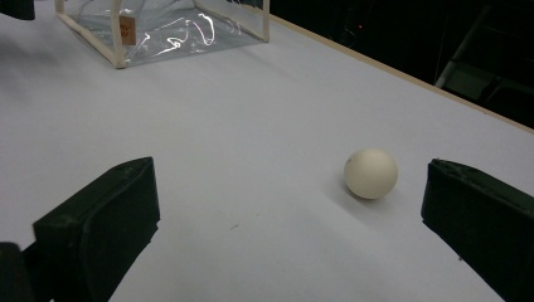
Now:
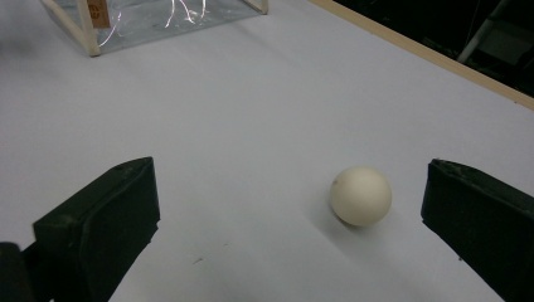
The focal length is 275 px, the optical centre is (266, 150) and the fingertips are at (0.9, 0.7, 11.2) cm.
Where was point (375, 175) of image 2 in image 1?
[383, 153]
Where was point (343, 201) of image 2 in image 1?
[357, 175]
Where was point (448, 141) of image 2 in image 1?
[434, 139]
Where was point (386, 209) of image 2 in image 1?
[393, 181]
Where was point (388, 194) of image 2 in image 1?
[395, 169]
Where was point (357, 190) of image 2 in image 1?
[369, 164]
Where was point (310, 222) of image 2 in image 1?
[326, 197]
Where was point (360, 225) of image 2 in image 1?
[372, 198]
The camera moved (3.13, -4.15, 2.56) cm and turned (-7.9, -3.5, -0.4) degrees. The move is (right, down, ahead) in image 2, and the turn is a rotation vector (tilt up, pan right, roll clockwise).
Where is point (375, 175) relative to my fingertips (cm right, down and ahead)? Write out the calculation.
Match in image 1: (383, 153)
Lens distortion: small
Corrected for the turn = (383, 153) rotated by (7.9, 3.5, 0.4) degrees = (405, 115)
Parallax in y = 115 − 175 = -60 px
Pixels from centre = 115 − 150 = -35 px
Depth = (focal length × move down − pixels from centre × move ahead) / parallax = (275 × (-4.15) − (-35) × 2.56) / (-60) = (-1141.25 − (-89.6)) / (-60) = -1051.65 / (-60) = 17.5 cm
Right of the camera = (x − centre x) × depth / focal length = (375 − 266) × 17.5 / 275 = 6.9 cm
Down from the camera = (y − centre y) × depth / focal length = (175 − 150) × 17.5 / 275 = 1.6 cm
From the fingertips = (right, down, depth) − fingertips = (6.9, 1.6, 17.5) − (0.9, 0.7, 11.2) = (6.0, 0.9, 6.3) cm
If I closed now, would that point be between the fingertips? no
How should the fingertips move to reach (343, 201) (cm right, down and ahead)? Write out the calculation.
Match in image 1: (357, 175)
Lens distortion: small
Corrected for the turn = (357, 175) rotated by (7.9, 3.5, 0.4) degrees = (376, 138)
Parallax in y = 138 − 201 = -63 px
Pixels from centre = 138 − 150 = -12 px
Depth = (focal length × move down − pixels from centre × move ahead) / parallax = (275 × (-4.15) − (-12) × 2.56) / (-63) = (-1141.25 − (-30.72)) / (-63) = -1110.53 / (-63) = 17.6 cm
Right of the camera = (x − centre x) × depth / focal length = (343 − 266) × 17.6 / 275 = 4.9 cm
Down from the camera = (y − centre y) × depth / focal length = (201 − 150) × 17.6 / 275 = 3.3 cm
From the fingertips = (right, down, depth) − fingertips = (4.9, 3.3, 17.6) − (0.9, 0.7, 11.2) = (4.0, 2.6, 6.4) cm
If I closed now, would that point be between the fingertips? no
